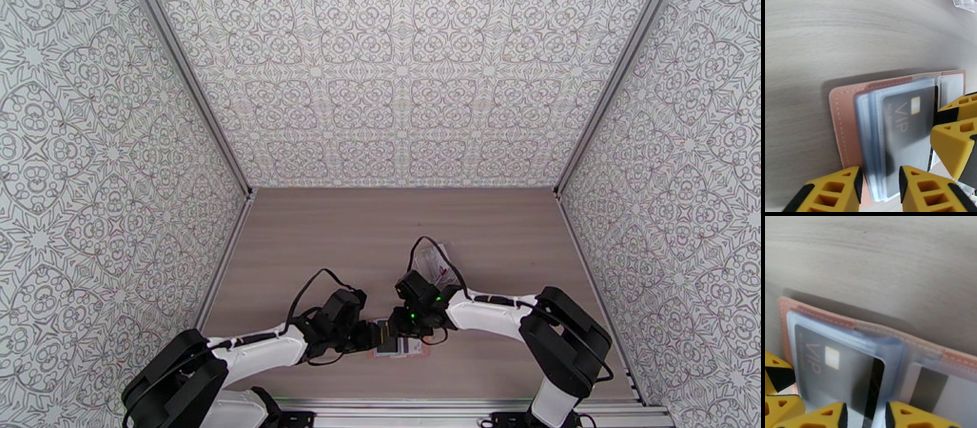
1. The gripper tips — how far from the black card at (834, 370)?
29 mm
